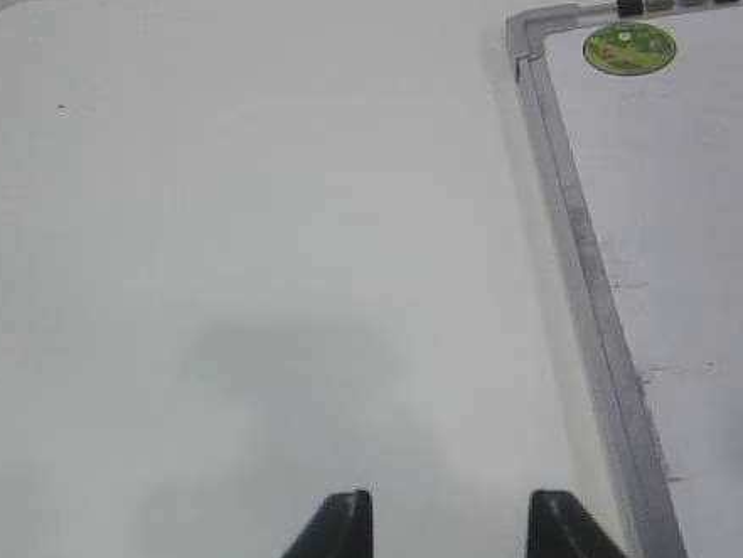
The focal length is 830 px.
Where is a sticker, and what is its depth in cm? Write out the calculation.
Location: (629, 49)
Endpoints: (583, 48), (676, 48)
Size in pixels = 676 - 583 = 93 px
True size ≈ 5.9 cm
Distance = focal length · true size / size in pixels = 830 · 5.9 / 93 = 52.7 cm
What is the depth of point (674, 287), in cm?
41.5
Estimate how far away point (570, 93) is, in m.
0.515
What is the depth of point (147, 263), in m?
0.452
